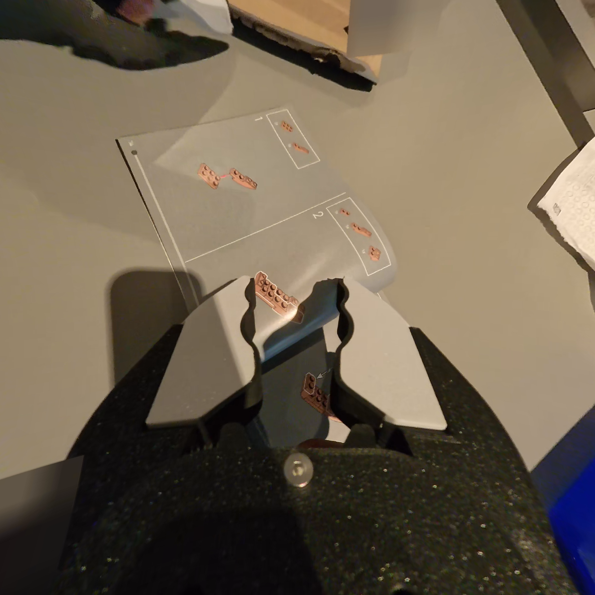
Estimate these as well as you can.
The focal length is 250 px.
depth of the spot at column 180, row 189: 0.17 metres
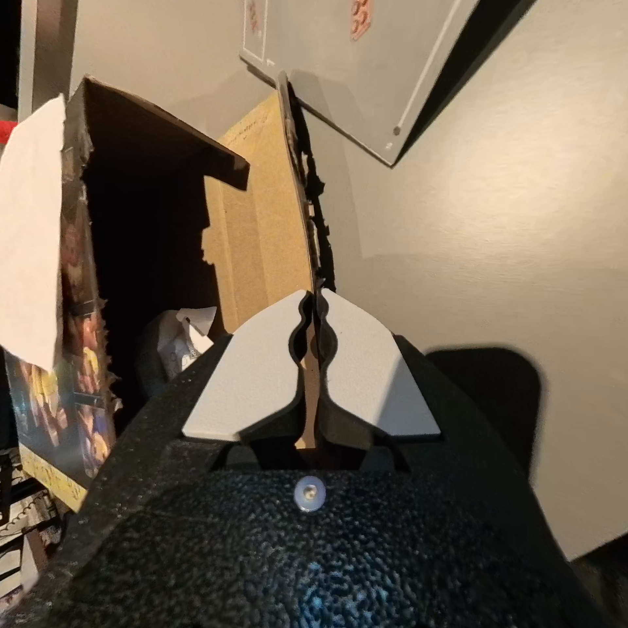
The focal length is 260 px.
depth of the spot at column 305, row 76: 0.14 metres
